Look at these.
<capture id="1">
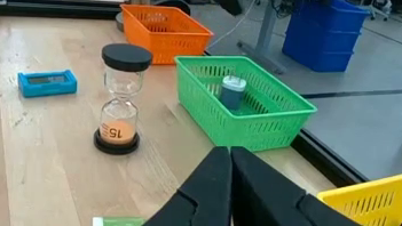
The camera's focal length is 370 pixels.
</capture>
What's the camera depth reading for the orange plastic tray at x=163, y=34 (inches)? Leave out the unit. 22.4
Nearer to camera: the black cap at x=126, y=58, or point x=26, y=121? black cap at x=126, y=58
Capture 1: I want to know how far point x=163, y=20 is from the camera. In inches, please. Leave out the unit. 28.4
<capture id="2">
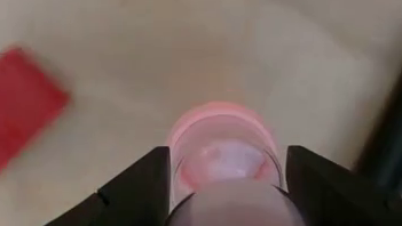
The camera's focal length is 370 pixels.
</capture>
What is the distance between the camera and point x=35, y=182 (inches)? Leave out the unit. 6.9
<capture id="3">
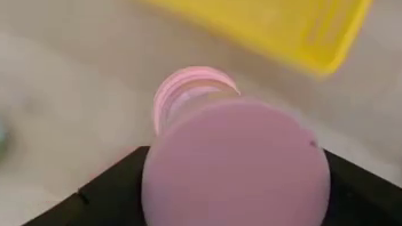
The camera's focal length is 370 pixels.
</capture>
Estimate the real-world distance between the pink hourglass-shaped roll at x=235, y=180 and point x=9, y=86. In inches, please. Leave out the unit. 8.3
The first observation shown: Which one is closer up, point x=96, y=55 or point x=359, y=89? point x=96, y=55
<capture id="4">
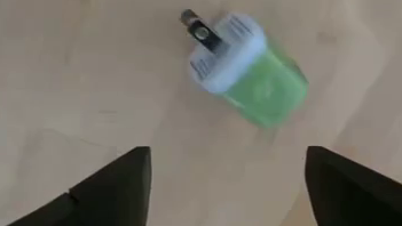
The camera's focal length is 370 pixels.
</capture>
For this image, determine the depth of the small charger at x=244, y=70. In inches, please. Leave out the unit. 5.1
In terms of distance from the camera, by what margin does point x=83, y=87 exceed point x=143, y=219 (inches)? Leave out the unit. 1.8
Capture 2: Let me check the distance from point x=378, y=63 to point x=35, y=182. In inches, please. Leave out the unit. 6.8
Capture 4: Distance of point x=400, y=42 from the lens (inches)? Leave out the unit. 7.2
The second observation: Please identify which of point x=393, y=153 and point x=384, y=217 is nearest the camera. point x=384, y=217
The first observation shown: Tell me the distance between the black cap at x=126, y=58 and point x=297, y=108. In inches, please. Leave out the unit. 8.5
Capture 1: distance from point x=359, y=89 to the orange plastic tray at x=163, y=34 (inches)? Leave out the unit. 123.1
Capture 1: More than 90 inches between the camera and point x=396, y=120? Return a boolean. true
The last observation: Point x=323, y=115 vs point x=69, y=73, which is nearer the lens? point x=69, y=73
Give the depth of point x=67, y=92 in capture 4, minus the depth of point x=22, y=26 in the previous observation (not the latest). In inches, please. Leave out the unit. -3.8
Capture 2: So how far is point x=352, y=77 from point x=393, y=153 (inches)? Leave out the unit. 1.7
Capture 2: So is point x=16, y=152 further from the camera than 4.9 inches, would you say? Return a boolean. true
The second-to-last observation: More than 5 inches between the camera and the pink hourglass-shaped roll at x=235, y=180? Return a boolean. false
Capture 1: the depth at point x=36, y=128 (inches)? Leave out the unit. 15.2
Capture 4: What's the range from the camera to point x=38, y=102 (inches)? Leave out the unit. 5.5
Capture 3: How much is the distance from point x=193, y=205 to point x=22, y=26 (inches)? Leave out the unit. 8.2
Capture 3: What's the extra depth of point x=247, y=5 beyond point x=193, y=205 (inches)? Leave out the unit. 6.1
